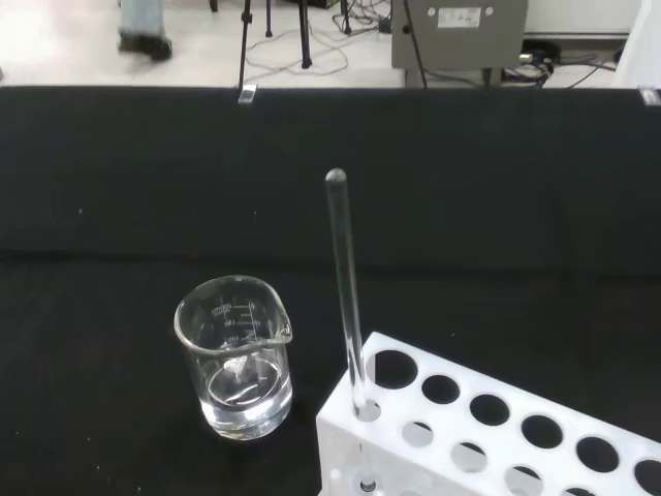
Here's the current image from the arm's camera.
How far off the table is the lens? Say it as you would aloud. Three hundred eighty-seven millimetres.
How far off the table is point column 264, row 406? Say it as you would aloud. Twenty-six millimetres.
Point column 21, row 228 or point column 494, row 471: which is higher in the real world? Point column 494, row 471.
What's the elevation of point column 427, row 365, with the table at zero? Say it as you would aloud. Eighty-eight millimetres.
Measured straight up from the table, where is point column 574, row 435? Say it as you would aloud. Eighty-seven millimetres.
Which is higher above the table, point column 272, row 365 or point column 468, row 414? Point column 468, row 414.
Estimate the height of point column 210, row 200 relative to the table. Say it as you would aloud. Zero millimetres.
